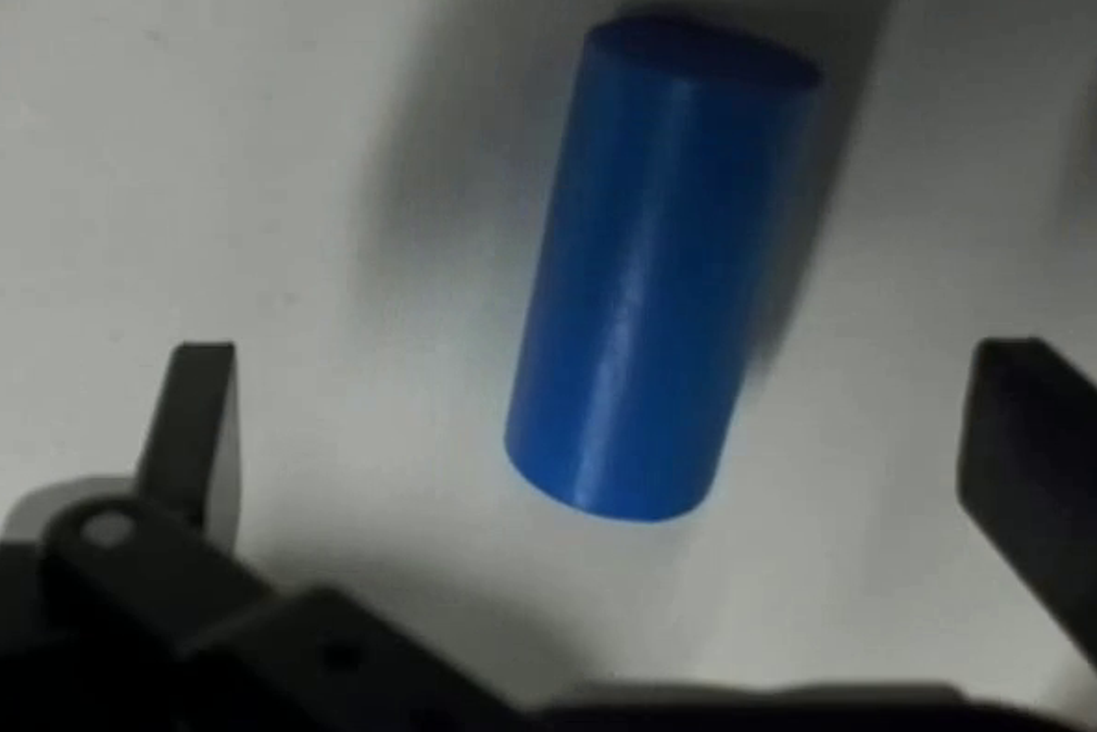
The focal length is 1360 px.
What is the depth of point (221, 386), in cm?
14.4
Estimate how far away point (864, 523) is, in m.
0.21
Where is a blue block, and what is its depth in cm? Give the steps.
Position in the image: (660, 267)
Opposite edges: (615, 519), (718, 23)
Size in pixels = √((718 - 615)² + (519 - 23)²) = 507 px
Real size ≈ 6.4 cm
Depth = focal length × real size / size in pixels = 1360 × 6.4 / 507 = 17.2 cm
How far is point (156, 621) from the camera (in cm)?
10.2
